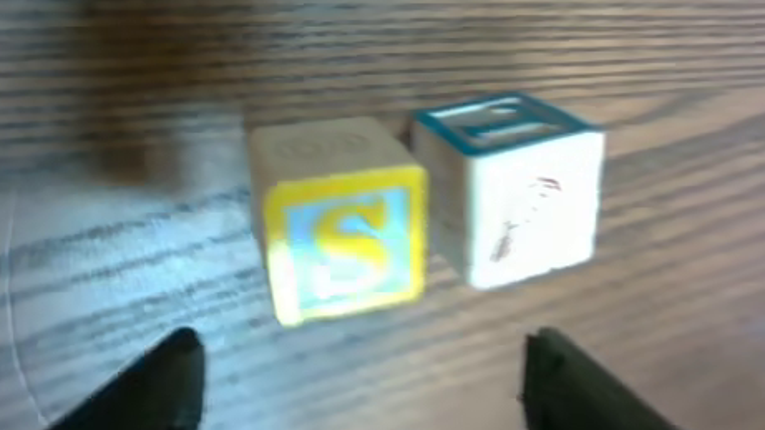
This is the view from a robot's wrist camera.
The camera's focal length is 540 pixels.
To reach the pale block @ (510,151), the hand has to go right.
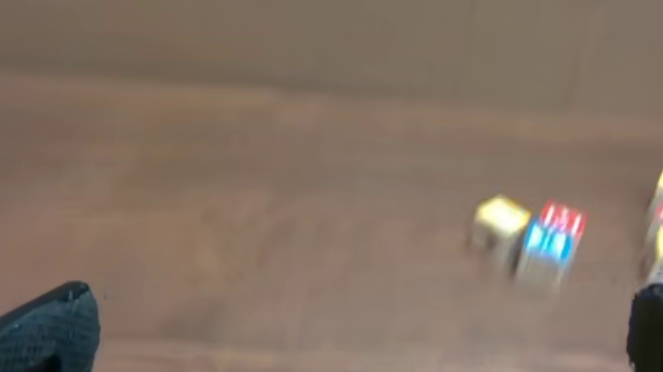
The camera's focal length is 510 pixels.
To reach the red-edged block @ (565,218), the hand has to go right.
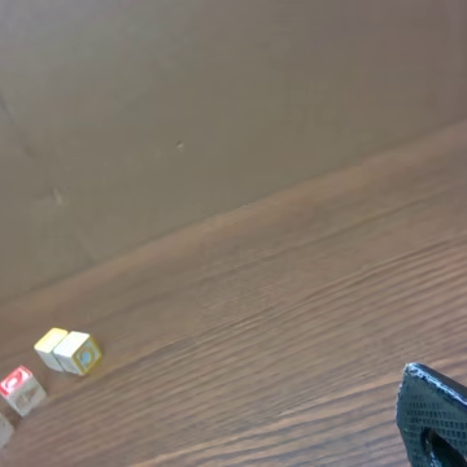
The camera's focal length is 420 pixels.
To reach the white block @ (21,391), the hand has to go left.
